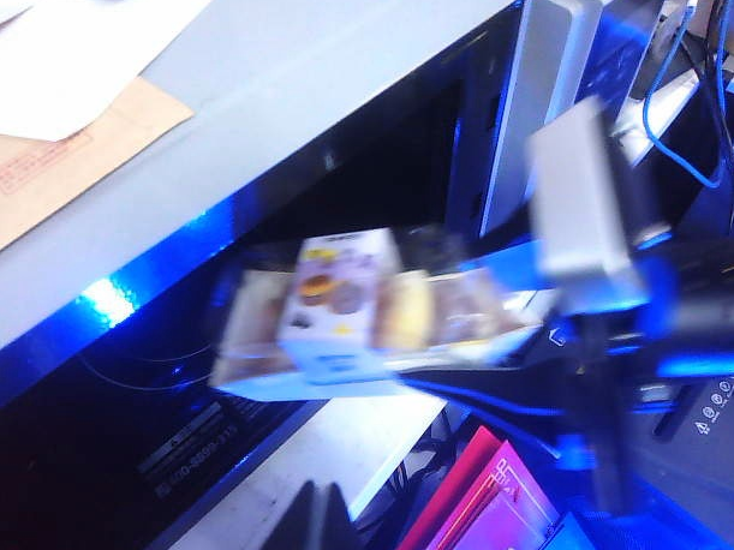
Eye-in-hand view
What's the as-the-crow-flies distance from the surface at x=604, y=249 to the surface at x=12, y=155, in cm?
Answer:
20.4 cm
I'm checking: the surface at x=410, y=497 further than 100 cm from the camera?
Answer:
Nope
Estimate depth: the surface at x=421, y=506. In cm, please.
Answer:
75.3 cm
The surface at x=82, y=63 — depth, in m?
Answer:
0.225 m
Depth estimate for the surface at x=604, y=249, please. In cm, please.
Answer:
16.1 cm
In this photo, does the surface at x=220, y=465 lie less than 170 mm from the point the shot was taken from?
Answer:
Nope
